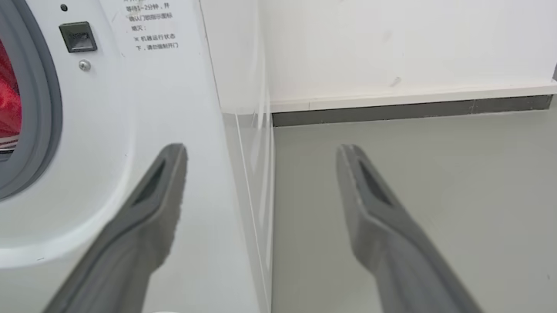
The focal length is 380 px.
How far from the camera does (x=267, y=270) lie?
1.841 feet

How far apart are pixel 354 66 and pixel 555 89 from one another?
1.581ft

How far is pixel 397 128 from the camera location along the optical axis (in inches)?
37.70

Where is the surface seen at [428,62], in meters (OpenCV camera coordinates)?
(0.352, -0.223, 0.893)

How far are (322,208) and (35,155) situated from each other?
0.55 metres

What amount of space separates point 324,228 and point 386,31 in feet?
1.52

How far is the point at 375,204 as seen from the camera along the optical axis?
0.09 meters

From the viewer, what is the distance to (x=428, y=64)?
2.940 feet

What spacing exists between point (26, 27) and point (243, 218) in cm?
24.3

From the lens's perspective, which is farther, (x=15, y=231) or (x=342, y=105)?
(x=342, y=105)

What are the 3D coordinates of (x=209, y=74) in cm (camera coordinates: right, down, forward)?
(-4.9, -6.0, 26.6)

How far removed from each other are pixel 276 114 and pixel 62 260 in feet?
2.24

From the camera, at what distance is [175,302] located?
0.45m

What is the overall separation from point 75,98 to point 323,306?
481mm

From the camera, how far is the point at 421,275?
0.07 meters

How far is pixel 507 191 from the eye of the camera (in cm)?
75.9

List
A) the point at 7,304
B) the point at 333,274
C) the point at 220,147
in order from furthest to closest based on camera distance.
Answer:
the point at 333,274
the point at 7,304
the point at 220,147

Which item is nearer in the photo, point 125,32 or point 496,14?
point 125,32

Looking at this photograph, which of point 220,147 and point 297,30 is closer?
point 220,147

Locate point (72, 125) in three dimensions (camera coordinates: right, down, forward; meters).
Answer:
(-0.182, -0.027, 0.319)

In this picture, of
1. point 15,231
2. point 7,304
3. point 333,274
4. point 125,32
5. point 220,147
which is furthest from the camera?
point 333,274

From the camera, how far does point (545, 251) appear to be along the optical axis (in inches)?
25.45

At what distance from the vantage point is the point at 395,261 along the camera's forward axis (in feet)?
0.26
